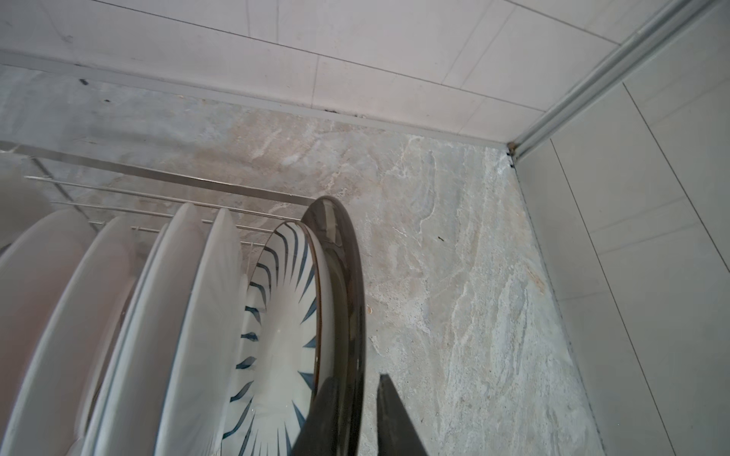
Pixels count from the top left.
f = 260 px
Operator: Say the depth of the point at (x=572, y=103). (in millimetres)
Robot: From the viewpoint of this photo, the point at (x=572, y=103) is 469mm away.
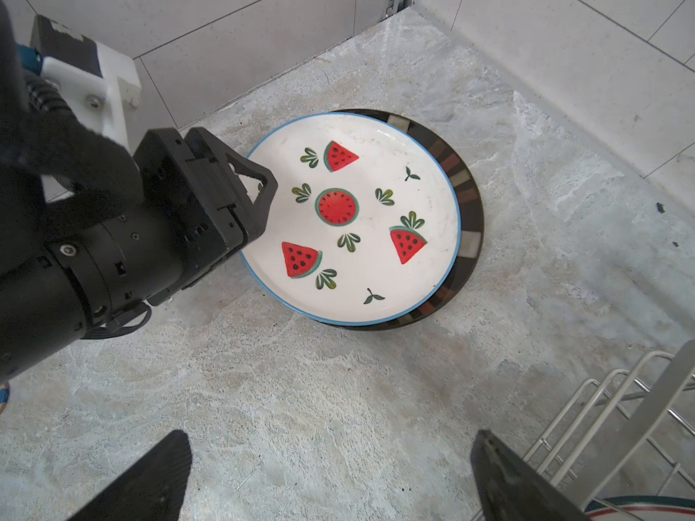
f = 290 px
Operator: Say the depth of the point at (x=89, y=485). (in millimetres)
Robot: From the viewpoint of this photo, the point at (x=89, y=485) is 199mm away.
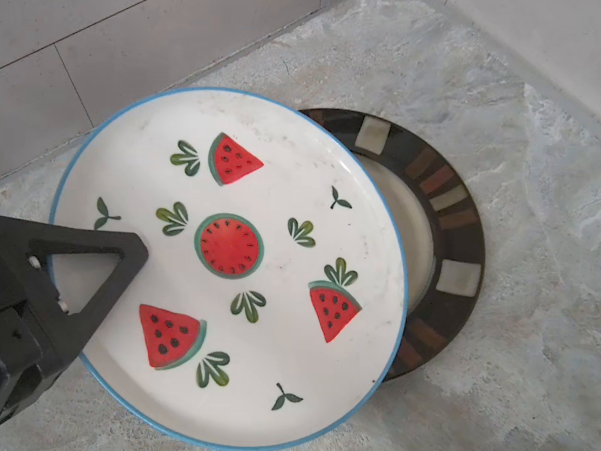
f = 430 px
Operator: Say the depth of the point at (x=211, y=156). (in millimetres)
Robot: From the viewpoint of this photo, the point at (x=211, y=156) is 270mm away.
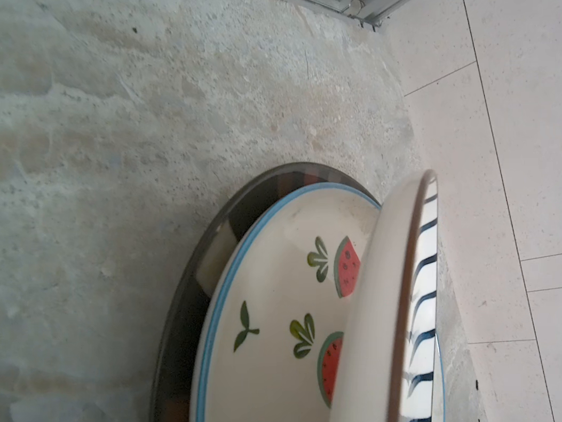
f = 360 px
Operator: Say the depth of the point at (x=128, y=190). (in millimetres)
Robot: From the viewpoint of this photo, the point at (x=128, y=190) is 146mm away.
